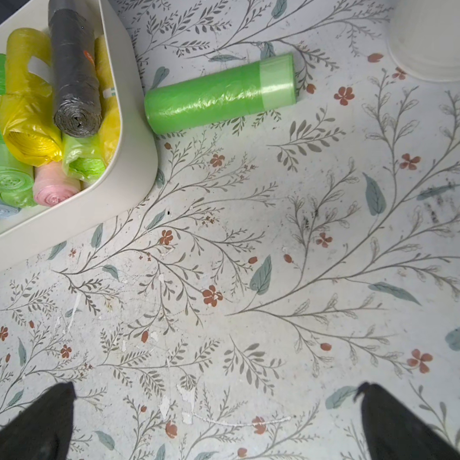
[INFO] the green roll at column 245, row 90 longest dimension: 14 cm
